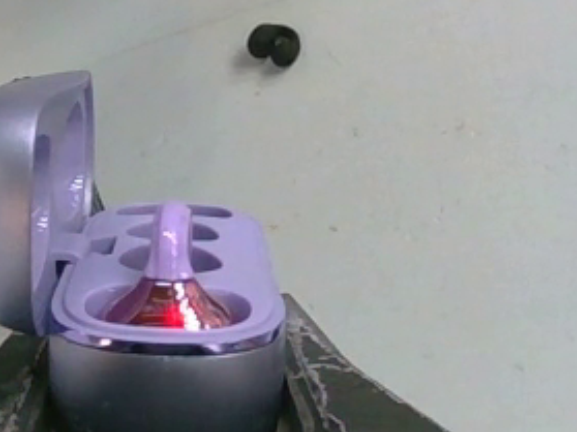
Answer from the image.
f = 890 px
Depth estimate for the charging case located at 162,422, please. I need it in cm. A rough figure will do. Approx. 10 cm.
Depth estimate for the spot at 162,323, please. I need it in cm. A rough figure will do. Approx. 10 cm.
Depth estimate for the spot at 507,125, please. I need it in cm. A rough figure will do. Approx. 39 cm.
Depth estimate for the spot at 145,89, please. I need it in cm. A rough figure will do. Approx. 47 cm.
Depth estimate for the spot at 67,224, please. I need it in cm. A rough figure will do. Approx. 12 cm.
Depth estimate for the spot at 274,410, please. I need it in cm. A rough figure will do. Approx. 10 cm.
